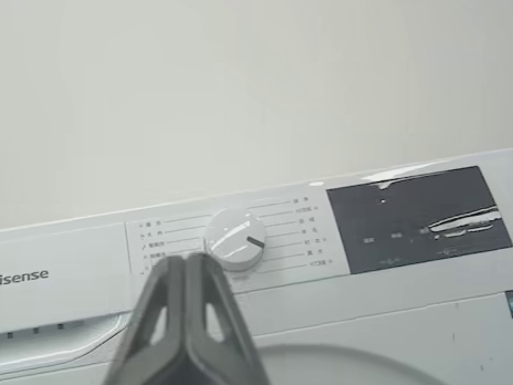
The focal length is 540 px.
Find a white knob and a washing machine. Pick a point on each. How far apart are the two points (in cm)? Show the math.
White knob: pixel (237, 235), depth ≈ 48.7 cm
Washing machine: pixel (414, 301), depth ≈ 48.1 cm
Gap in the image plane ≈ 16.8 cm
Depth gap = 48.7 - 48.1 = 0.6 cm
Straight-line distance = √(gap in the image plane² + depth gap²) = √(16.8² + 0.6²) = 16.8 cm
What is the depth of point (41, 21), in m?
1.199
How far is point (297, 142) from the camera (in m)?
1.155
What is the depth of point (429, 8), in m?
1.206
